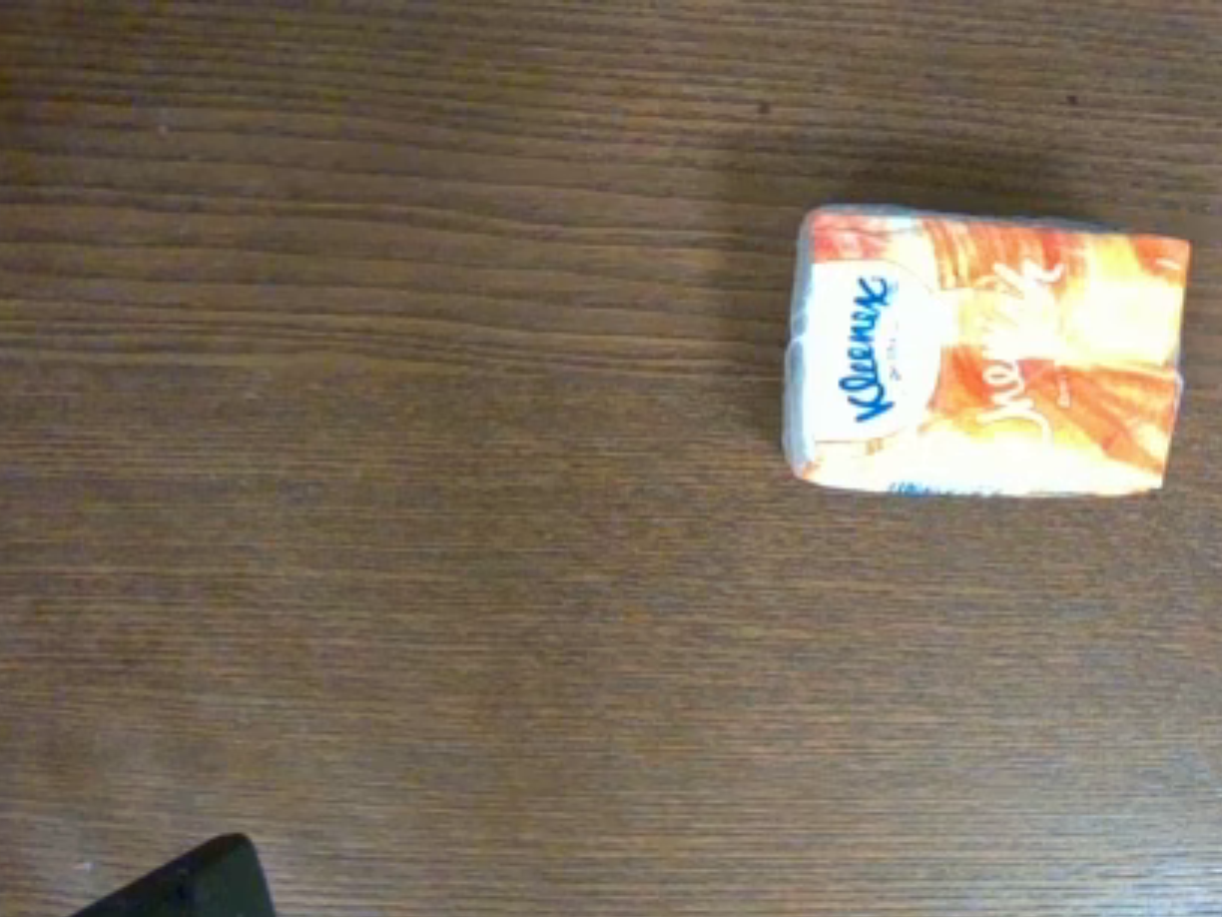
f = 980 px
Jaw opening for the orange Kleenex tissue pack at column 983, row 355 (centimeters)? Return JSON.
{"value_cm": 5.2}

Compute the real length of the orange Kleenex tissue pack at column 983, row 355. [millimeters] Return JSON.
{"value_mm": 76}

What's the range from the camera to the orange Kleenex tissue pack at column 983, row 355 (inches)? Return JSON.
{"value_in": 7.4}

